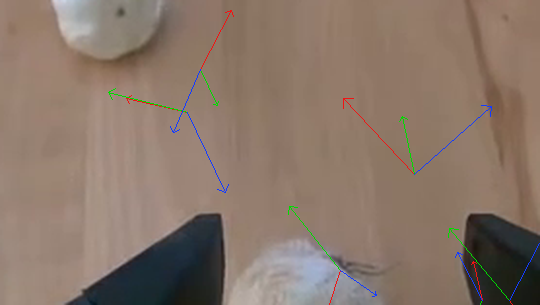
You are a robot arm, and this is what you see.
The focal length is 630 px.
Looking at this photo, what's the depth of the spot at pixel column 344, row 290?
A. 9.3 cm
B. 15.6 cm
B
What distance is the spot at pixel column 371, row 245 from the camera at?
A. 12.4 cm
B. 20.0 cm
B
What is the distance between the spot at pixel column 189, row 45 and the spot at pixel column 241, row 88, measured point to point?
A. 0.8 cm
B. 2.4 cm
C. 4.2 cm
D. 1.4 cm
B
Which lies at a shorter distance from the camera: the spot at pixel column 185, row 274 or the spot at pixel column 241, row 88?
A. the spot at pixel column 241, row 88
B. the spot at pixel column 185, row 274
B
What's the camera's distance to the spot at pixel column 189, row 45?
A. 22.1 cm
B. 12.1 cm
A
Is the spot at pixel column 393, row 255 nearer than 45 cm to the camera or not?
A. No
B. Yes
B
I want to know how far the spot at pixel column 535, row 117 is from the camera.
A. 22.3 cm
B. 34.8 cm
A
